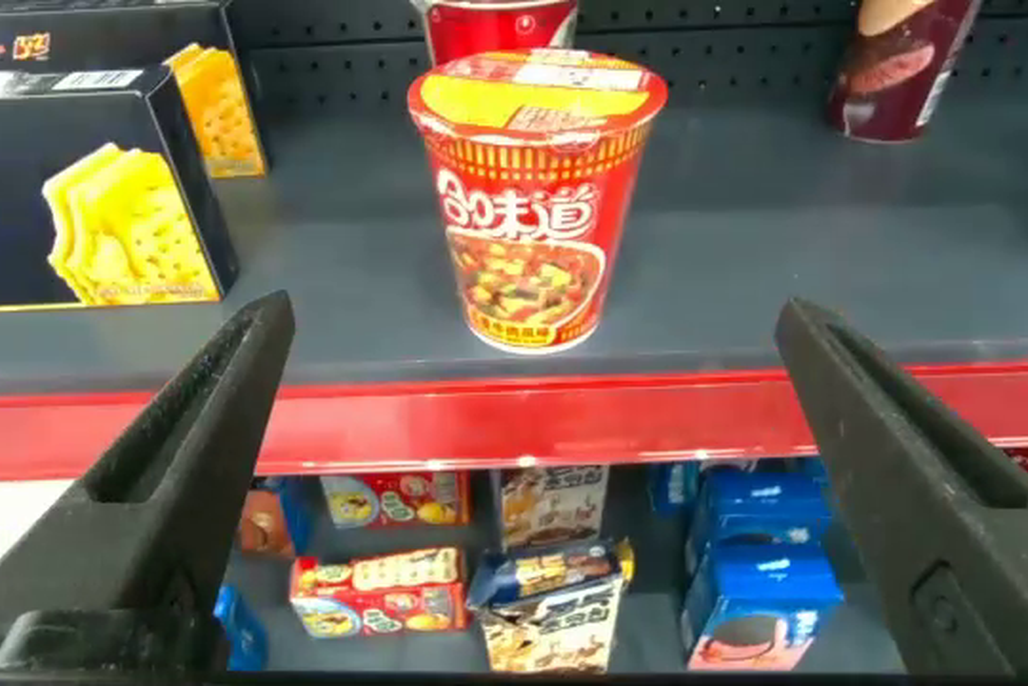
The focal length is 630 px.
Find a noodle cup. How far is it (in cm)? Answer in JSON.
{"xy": [535, 201], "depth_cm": 20.4}
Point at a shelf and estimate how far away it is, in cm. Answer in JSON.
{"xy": [735, 286], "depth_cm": 28.5}
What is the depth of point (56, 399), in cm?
25.1
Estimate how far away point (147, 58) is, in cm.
33.4
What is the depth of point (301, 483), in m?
0.603
